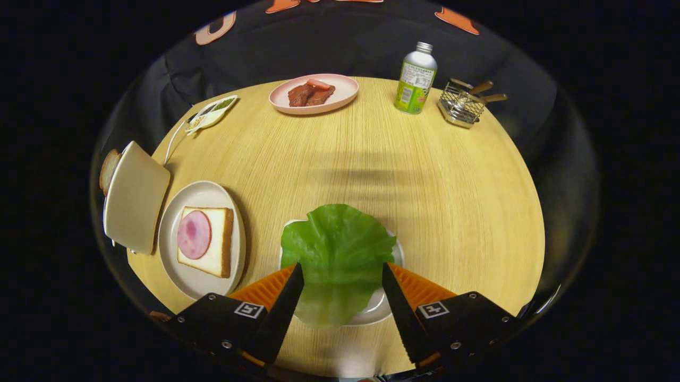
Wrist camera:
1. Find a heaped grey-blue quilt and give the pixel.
Not in this picture
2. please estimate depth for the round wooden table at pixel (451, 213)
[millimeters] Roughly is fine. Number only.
215
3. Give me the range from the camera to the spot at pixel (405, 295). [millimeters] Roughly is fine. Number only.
91
